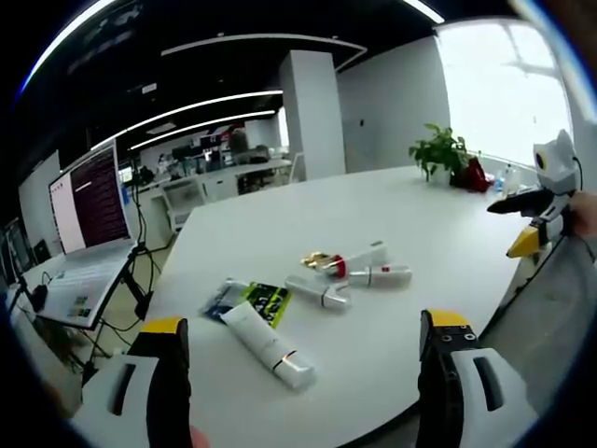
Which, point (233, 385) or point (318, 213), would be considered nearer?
point (233, 385)

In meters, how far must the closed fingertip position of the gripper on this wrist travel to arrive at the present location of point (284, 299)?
0.240

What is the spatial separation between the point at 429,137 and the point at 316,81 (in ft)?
6.133

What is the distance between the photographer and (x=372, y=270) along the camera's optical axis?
34.8 cm

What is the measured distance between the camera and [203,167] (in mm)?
3859

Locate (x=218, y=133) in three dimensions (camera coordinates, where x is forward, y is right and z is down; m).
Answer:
(4.554, -2.243, -2.407)

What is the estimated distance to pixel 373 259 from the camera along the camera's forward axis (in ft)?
1.298

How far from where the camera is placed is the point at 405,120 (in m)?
2.366

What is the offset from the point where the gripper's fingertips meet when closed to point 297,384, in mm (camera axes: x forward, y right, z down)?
(63, -5, 149)

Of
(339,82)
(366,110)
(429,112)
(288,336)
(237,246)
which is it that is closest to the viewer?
(288,336)

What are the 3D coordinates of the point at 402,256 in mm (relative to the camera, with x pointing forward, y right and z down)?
(418, 233, 75)

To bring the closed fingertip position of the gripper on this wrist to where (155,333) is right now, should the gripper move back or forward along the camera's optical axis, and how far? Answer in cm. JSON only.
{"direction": "back", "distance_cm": 5.7}

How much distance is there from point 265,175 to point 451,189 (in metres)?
3.031

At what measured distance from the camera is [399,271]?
1.090 feet

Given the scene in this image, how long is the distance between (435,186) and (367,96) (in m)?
2.842

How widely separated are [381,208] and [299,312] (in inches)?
20.79

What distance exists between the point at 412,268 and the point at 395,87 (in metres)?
3.106

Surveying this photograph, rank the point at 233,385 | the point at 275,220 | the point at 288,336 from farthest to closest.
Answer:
the point at 275,220, the point at 288,336, the point at 233,385

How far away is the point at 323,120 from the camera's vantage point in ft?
9.108

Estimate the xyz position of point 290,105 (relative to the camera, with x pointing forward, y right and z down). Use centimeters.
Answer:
(276.7, -19.6, -189.4)

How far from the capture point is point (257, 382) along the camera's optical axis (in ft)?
0.645

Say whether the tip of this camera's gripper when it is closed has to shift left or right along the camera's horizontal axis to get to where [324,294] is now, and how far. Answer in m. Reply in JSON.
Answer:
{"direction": "right", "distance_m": 0.038}

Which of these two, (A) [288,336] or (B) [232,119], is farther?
(B) [232,119]

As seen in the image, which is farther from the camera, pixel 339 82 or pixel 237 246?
pixel 339 82

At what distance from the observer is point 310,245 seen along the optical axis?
0.521 m

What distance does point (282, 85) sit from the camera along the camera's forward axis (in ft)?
9.148

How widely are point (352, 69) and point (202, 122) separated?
14.049 ft
